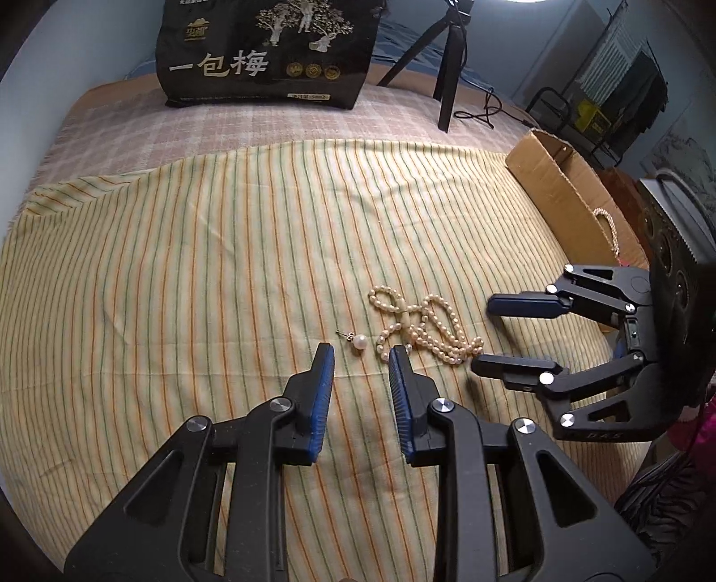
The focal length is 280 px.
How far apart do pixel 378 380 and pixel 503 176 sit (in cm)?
28.4

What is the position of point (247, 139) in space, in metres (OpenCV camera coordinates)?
(-0.099, -0.127, 0.206)

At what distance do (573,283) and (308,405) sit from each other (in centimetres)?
19.1

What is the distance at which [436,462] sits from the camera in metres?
0.065

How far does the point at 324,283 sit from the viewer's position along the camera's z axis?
163mm

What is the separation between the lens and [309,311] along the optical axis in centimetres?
15.2

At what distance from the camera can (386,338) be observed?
0.520 feet

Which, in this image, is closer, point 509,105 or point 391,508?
point 391,508

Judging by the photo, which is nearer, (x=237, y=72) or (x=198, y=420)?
(x=198, y=420)

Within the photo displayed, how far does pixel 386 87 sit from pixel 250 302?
36.6 cm

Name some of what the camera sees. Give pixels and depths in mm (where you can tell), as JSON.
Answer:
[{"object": "black printed bag", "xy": [268, 49]}, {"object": "pearl strand", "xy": [609, 226]}, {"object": "tripod", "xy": [449, 58], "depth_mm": 249}, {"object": "tangled pearl necklace", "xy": [425, 327]}, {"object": "yellow striped cloth", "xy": [202, 250], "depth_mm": 150}, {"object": "single pearl earring", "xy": [359, 343], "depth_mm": 148}]

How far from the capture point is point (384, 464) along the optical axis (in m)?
0.124

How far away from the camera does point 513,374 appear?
0.434 ft

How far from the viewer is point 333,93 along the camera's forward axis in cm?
24.9

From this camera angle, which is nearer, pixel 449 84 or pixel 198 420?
pixel 198 420

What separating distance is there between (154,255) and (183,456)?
0.134 m

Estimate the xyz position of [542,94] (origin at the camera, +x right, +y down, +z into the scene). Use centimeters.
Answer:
(138.3, -142.1, 136.1)

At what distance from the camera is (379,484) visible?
119 millimetres
